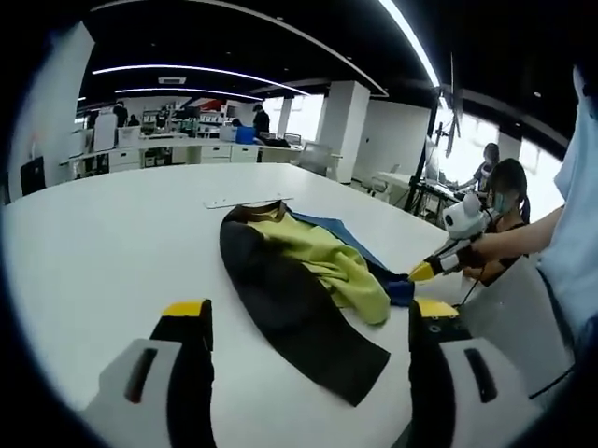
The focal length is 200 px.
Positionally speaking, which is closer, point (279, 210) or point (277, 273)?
point (277, 273)

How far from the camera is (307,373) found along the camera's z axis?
0.159 metres

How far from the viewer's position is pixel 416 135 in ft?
13.381

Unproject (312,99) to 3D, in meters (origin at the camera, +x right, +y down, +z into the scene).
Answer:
(0.136, -3.668, 5.274)

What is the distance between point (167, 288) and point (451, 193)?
45.98 inches

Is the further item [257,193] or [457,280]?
[257,193]

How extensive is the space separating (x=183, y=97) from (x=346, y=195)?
6793mm

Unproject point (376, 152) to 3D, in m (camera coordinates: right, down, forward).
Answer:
(1.813, -1.764, 4.843)

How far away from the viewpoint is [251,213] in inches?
18.22

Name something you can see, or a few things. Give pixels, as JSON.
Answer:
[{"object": "tall windows", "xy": [472, 149]}, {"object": "broad glossy white table", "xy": [103, 233]}]

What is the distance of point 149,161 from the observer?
3.189 meters

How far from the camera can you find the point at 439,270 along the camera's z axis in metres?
0.278

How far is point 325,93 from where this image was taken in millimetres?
5017

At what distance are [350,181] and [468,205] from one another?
480.4 cm

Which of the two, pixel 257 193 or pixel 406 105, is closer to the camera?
pixel 257 193

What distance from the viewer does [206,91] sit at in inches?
191.38

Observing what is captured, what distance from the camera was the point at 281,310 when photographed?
221mm

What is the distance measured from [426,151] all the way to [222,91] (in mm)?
6862
